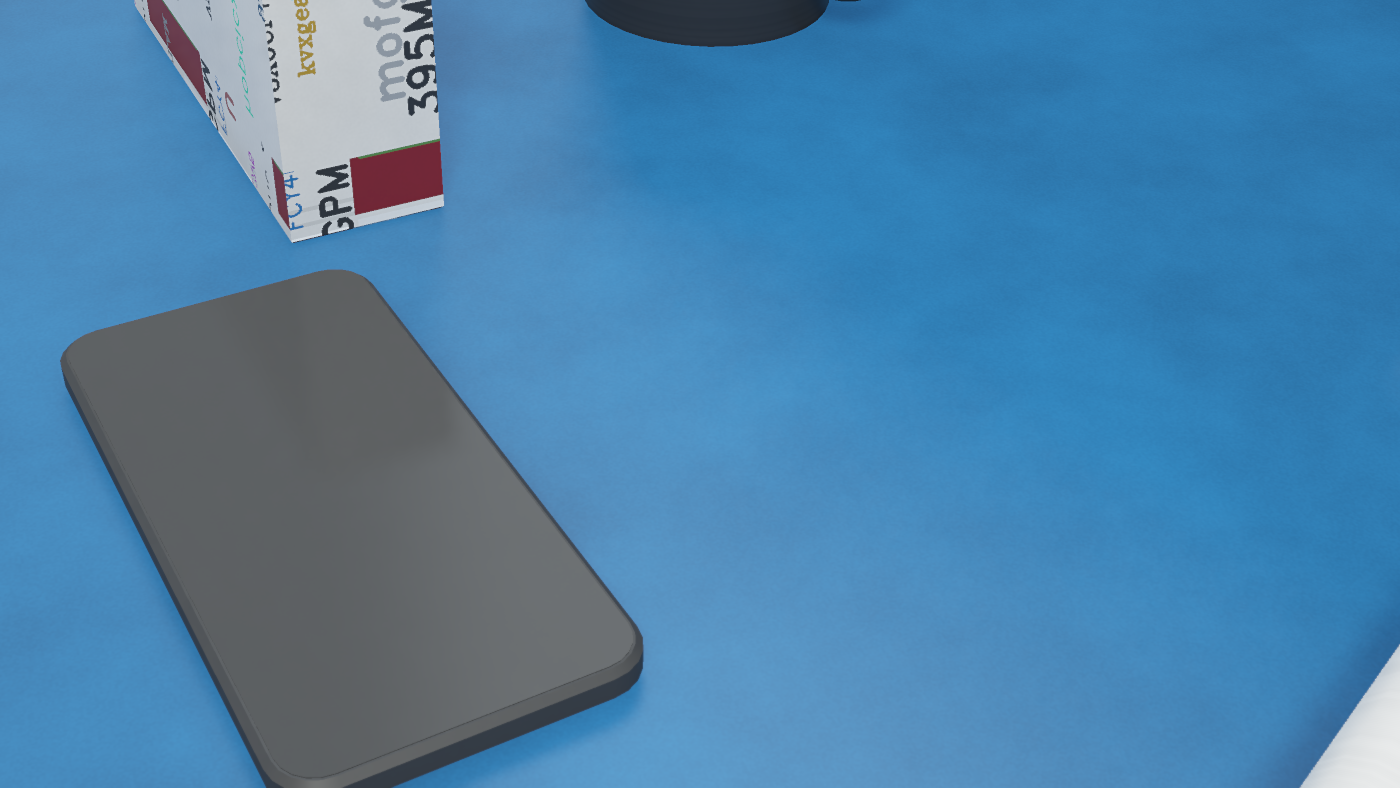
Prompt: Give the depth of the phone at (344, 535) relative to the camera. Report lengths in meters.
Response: 0.361

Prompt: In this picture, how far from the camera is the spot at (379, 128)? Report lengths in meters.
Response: 0.454

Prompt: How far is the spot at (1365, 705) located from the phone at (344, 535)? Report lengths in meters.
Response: 0.195

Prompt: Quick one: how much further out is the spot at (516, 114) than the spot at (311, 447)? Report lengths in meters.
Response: 0.137

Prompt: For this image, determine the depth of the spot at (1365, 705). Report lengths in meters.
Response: 0.317

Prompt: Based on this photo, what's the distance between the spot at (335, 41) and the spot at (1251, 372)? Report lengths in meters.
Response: 0.234

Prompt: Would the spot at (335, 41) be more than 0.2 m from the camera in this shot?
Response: Yep

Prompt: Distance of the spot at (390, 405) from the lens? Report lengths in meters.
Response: 0.396

